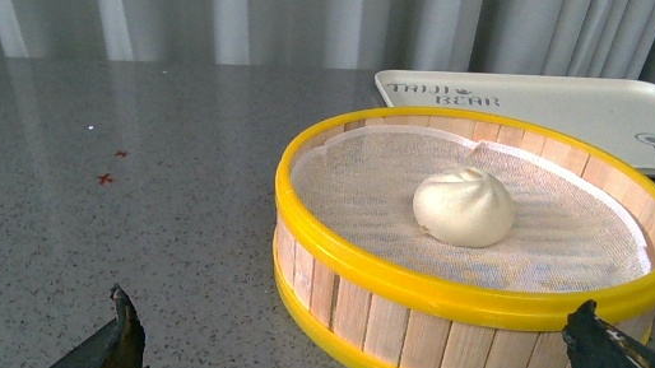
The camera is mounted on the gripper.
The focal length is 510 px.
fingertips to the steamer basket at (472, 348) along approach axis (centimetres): 7.9
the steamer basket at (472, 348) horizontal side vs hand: right
